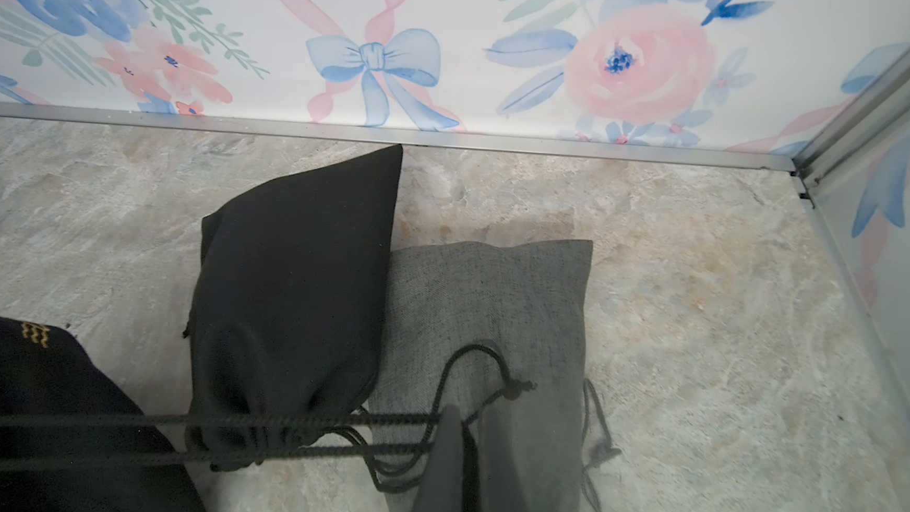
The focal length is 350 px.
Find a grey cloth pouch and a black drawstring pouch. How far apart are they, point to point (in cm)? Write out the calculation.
Grey cloth pouch: at (467, 292), depth ≈ 25.7 cm
Black drawstring pouch: at (290, 289), depth ≈ 24.0 cm
Offset in the image plane ≈ 12.1 cm
Depth offset = 25.7 − 24.0 = 1.7 cm
Straight-line distance = √(offset in the image plane² + depth offset²) = √(12.1² + 1.7²) = 12.2 cm
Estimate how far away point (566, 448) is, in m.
0.21
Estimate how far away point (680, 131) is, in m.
0.37
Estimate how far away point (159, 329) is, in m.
0.31
